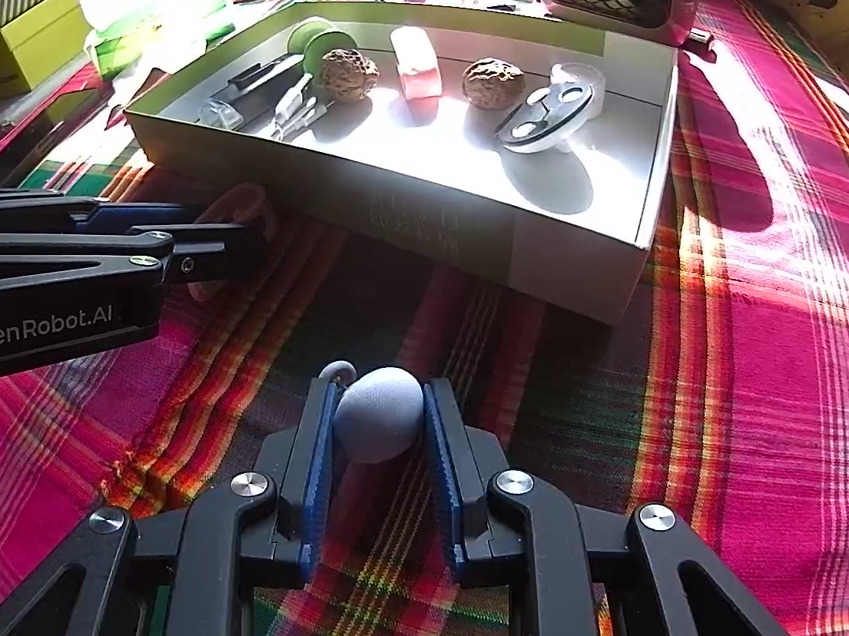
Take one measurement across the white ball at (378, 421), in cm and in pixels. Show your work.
Real size ≈ 2.3 cm
Opposite edges: (378, 369), (378, 462)
Size in the image = 462 - 369 = 93 px
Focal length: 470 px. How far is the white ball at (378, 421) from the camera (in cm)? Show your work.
Depth = focal length * real size / size in the image = 470 * 2.3 / 93 = 11.6 cm
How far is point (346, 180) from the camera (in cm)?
15.4
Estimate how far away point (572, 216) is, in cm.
16.3
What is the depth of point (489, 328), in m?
0.142
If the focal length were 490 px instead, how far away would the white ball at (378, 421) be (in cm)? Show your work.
Depth = focal length * real size / size in the image = 490 * 2.3 / 93 = 12.1 cm
